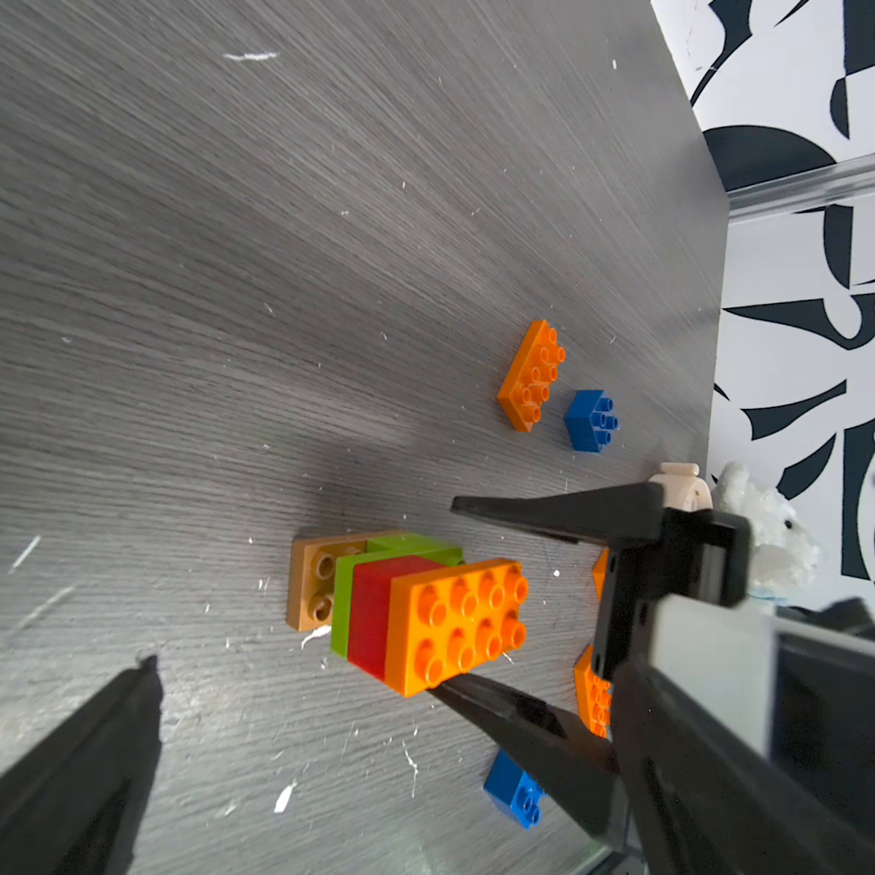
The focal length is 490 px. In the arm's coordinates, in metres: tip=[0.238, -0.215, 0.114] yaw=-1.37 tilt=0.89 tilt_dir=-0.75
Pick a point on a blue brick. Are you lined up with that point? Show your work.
Blue brick: at (509, 785)
Going straight down, the gripper lands at: (168, 583)
Gap right in the picture ≈ 0.196 m
Gap up in the picture ≈ -0.153 m
Picture right, in the arm's axes = (cos(yaw), sin(yaw)) = (cos(-1.37), sin(-1.37)) = (0.199, -0.980)
Picture up, in the arm's axes = (-sin(yaw), cos(yaw)) = (0.980, 0.199)
Move = gap right × picture right + gap up × picture up = 0.196 × (0.199, -0.980) + (-0.153) × (0.980, 0.199) = (-0.111, -0.223) m
Goal = tip + move = (0.238, -0.215) + (-0.111, -0.223) = (0.127, -0.438) m
Distance to move = √((-0.111)² + (-0.223)²) = 0.249 m
Lined up (within 0.02 m)? 0.249 ≥ 0.02, so no
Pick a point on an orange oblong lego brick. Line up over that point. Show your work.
Orange oblong lego brick: at (523, 393)
Going straight down, the gripper lands at: (168, 583)
Gap right in the picture ≈ 0.203 m
Gap up in the picture ≈ 0.067 m
Picture right, in the arm's axes = (cos(yaw), sin(yaw)) = (cos(-1.37), sin(-1.37)) = (0.199, -0.980)
Picture up, in the arm's axes = (-sin(yaw), cos(yaw)) = (0.980, 0.199)
Move = gap right × picture right + gap up × picture up = 0.203 × (0.199, -0.980) + 0.067 × (0.980, 0.199) = (0.106, -0.186) m
Goal = tip + move = (0.238, -0.215) + (0.106, -0.186) = (0.344, -0.401) m
Distance to move = √(0.106² + (-0.186)²) = 0.214 m
Lined up already (within 0.02 m)? 0.214 ≥ 0.02, so no
